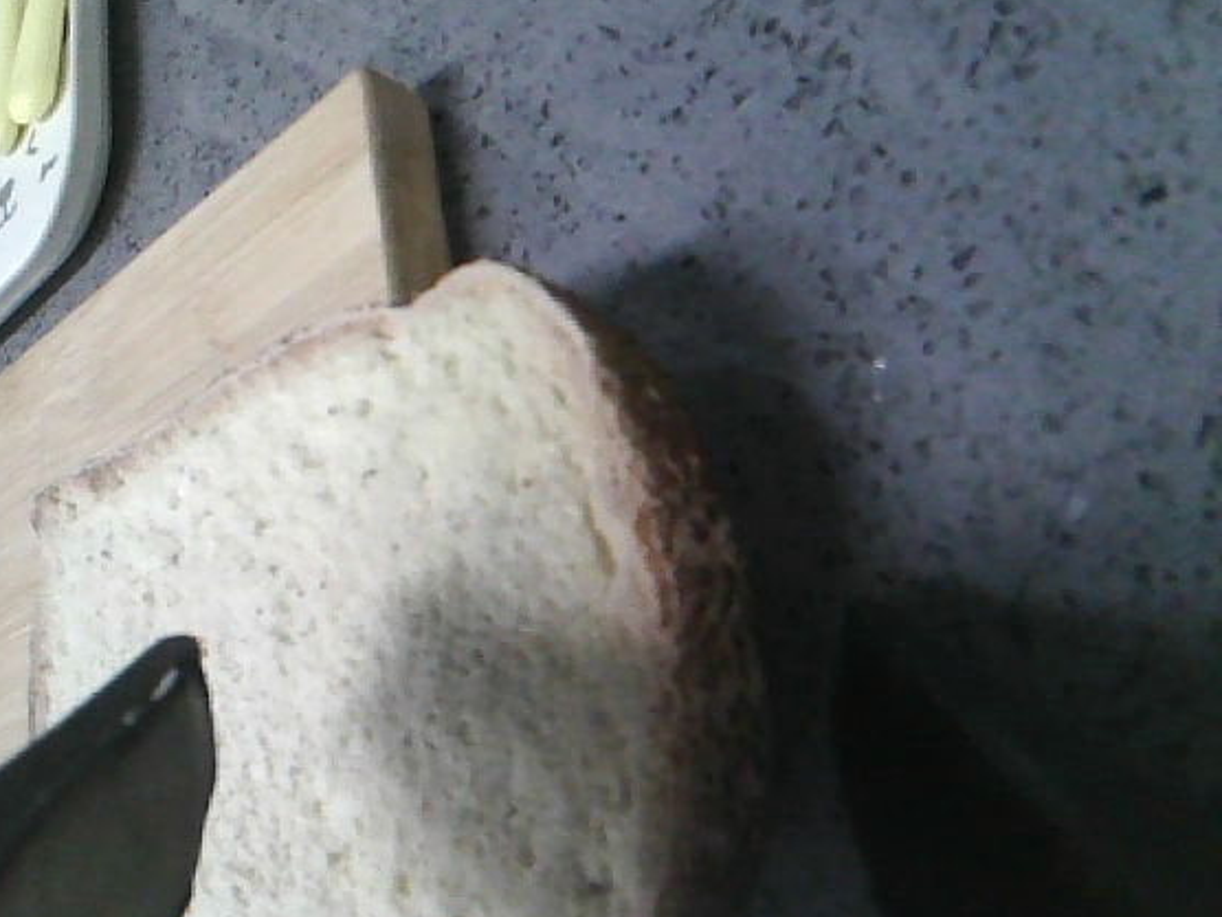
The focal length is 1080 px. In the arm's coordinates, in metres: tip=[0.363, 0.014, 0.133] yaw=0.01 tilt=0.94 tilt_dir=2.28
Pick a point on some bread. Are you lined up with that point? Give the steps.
Bread: pixel (412, 632)
Spot straight below the gripper: (552, 703)
Gap right in the picture ~ -0.023 m
Gap up in the picture ~ 0.009 m
Picture right, in the arm's axes = (cos(yaw), sin(yaw)) = (cos(0.01), sin(0.01)) = (1.000, 0.010)
Picture up, in the arm's axes = (-sin(yaw), cos(yaw)) = (-0.010, 1.000)
Move = gap right * picture right + gap up * picture up = -0.023 * (1.000, 0.010) + 0.009 * (-0.010, 1.000) = (-0.023, 0.009) m
Target = tip + move = (0.363, 0.014) + (-0.023, 0.009) = (0.340, 0.023) m
Length of the move = sqrt((-0.023)**2 + 0.009**2) = 0.025 m
Lined up (within 0.02 m)? 0.025 >= 0.02, so no
